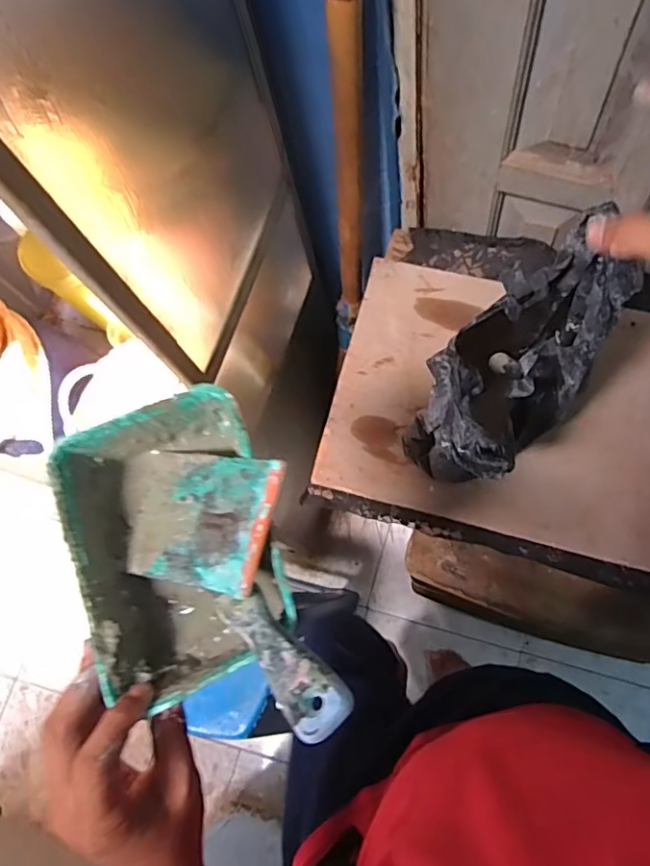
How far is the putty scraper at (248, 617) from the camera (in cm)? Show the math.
Opposite edges: (219, 452), (307, 744)
Actual size ≈ 17.1 cm
Apparent size = sqrt((307 - 219)^2 + (744 - 452)^2) = 305 px
Focal length ≈ 560 px
Depth = focal length * actual size / apparent size = 560 * 17.1 / 305 = 31.4 cm
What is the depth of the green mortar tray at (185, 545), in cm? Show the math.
Opposite edges: (152, 403), (220, 676)
Actual size ≈ 17.2 cm
Apparent size = sqrt((220 - 152)^2 + (676 - 403)^2) = 281 px
Depth = focal length * actual size / apparent size = 560 * 17.2 / 281 = 34.3 cm
